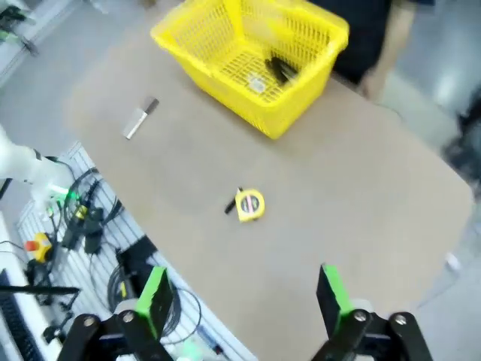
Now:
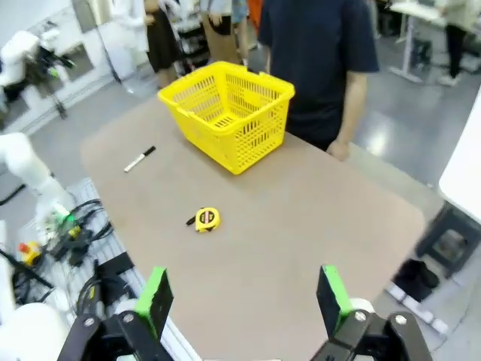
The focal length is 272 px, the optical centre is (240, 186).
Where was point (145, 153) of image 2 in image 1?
[147, 111]
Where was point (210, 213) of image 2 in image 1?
[252, 198]
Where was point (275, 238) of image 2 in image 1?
[331, 223]
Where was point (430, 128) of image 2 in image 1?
[440, 41]
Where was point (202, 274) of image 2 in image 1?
[255, 273]
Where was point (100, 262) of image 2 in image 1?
[123, 249]
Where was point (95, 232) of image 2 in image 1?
[106, 210]
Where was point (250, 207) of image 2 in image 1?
[298, 183]
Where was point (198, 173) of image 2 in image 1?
[224, 136]
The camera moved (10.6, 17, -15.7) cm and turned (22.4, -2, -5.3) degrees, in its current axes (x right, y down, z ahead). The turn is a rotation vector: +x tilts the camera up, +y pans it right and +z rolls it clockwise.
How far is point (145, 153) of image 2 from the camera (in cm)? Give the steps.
Match in image 1: (147, 111)
Lens distortion: too large to triangulate
Depth ≈ 89.6 cm
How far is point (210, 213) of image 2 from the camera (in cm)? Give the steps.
Match in image 1: (252, 198)
Lens distortion: small
With the camera's turn undone = (252, 198) rotated by (-22.4, 2, 5.3) degrees = (257, 314)
Disparity in y = 314 - 213 = 101 px
Pixels from centre = 314 - 186 = 128 px
Depth = (focal length · move down - pixels from centre · move ahead) / disparity = (272 · 17 - 128 · (-15.7)) / 101 = (4624 - (-2009.6)) / 101 = 6633.6 / 101 = 65.7 cm
